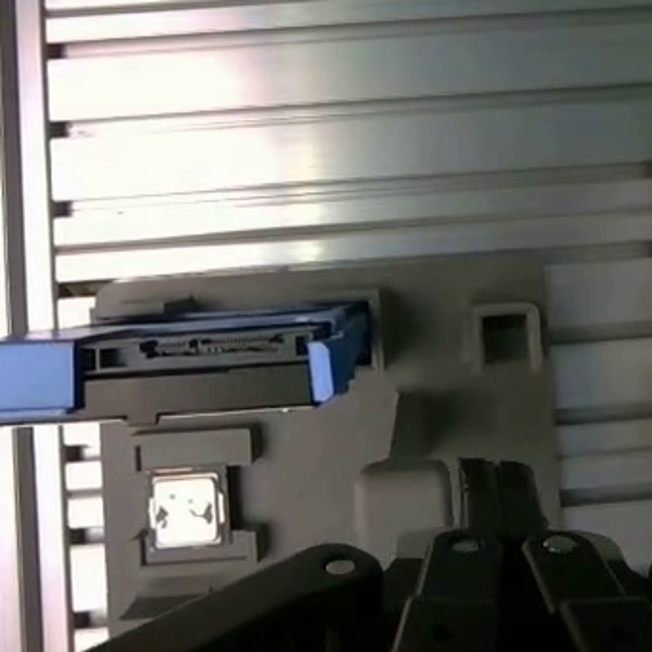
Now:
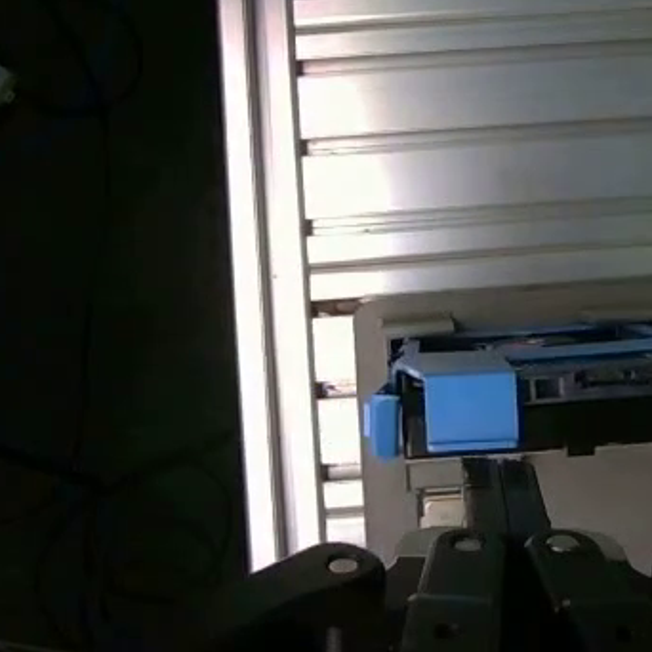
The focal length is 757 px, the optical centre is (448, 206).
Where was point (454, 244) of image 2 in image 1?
[206, 227]
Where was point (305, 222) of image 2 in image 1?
[55, 204]
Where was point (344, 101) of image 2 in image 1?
[100, 84]
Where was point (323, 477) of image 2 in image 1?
[67, 459]
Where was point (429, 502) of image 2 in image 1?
[158, 482]
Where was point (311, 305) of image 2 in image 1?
[59, 287]
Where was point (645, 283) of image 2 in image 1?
[394, 265]
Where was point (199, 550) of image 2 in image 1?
hidden
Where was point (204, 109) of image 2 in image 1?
hidden
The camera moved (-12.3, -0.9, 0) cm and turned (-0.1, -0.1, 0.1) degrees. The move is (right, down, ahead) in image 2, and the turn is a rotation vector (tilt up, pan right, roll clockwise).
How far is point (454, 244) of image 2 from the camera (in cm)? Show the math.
Same point in image 1: (206, 227)
Lens distortion: small
Corrected for the turn = (206, 227) rotated by (0.1, 0.1, -0.1) degrees = (208, 226)
Parallax in x = 208 - 454 = -246 px
Pixels from centre = 208 - 448 = -240 px
Depth = (focal length × move right - pixels from centre × move ahead) / parallax = (757 × (-12.3) - (-240) × 0) / (-246) = (-9311.1 - 0) / (-246) = -9311.1 / (-246) = 37.9 cm
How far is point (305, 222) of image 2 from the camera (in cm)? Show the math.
Same point in image 1: (55, 204)
Lens distortion: small
Corrected for the turn = (55, 204) rotated by (0.1, 0.1, -0.1) degrees = (57, 203)
Parallax in x = 57 - 305 = -248 px
Pixels from centre = 57 - 448 = -391 px
Depth = (focal length × move right - pixels from centre × move ahead) / parallax = (757 × (-12.3) - (-391) × 0) / (-248) = (-9311.1 - 0) / (-248) = -9311.1 / (-248) = 37.5 cm
